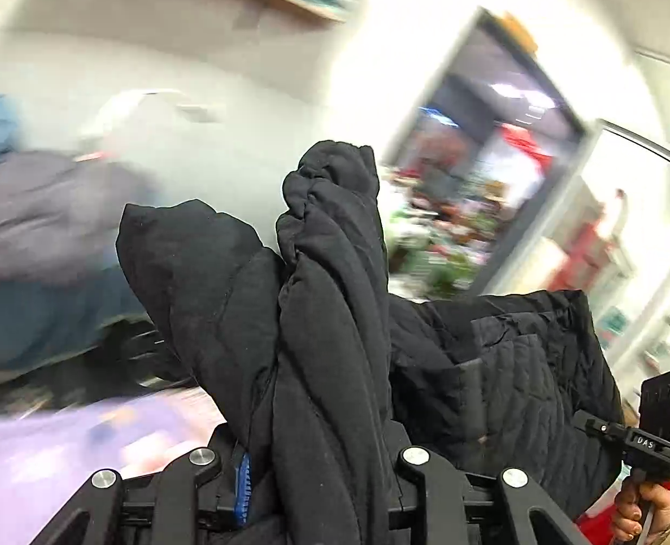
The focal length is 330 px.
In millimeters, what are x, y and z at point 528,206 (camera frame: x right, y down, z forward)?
(1150, -413, 1716)

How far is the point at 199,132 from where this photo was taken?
1.060 meters

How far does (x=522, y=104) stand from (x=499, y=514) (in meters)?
4.085

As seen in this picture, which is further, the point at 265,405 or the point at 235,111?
the point at 235,111

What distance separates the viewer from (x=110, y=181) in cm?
80.3

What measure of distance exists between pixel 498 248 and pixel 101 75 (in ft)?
6.887

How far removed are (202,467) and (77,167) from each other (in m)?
1.081

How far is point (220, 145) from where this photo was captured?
110.7cm

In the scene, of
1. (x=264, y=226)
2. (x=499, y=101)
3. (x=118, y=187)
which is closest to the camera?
(x=118, y=187)

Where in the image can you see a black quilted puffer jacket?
(328, 321)

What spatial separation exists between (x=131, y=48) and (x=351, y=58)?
799mm

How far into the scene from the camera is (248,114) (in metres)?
1.076

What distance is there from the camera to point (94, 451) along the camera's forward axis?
32.9cm

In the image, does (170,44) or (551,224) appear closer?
(170,44)

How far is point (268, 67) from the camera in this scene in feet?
3.303

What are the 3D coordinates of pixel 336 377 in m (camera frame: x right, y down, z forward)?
(0.001, 0.028, 0.087)

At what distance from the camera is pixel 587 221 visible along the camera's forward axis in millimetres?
1729

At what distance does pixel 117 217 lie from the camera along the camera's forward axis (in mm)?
700
